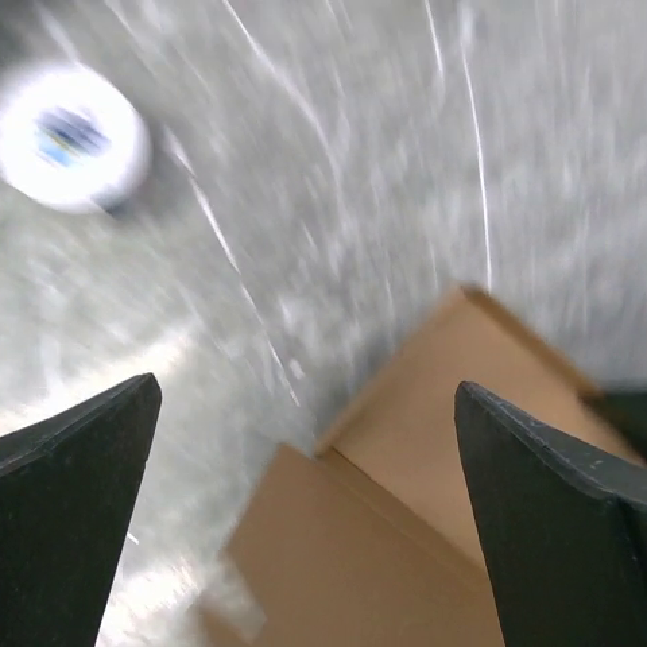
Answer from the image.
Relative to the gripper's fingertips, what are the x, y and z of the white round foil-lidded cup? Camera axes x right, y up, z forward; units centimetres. (-13.0, 11.6, 12.0)
